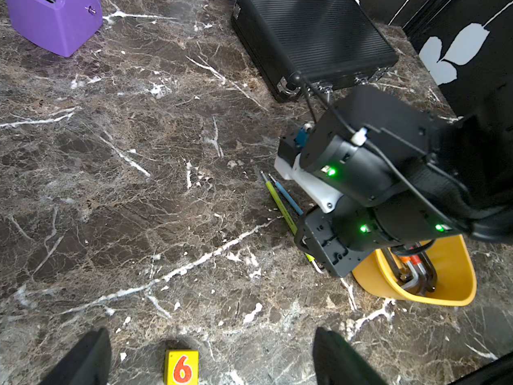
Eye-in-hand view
How far is it, along the gripper's heading, from the fingertips to the shallow yellow plastic storage box at <456, 280>? Give it in metres.
Answer: 0.222m
How far is the shallow yellow plastic storage box at <456, 280> displaced sideways from the gripper fingers? Give it in metres.
Answer: 0.333m to the right
